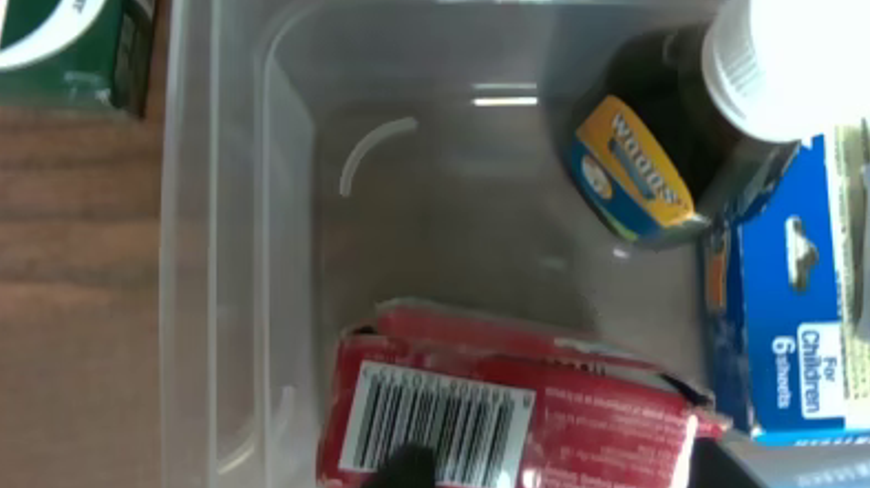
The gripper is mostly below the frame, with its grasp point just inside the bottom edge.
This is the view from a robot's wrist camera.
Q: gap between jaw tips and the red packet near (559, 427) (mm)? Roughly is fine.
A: 32 millimeters
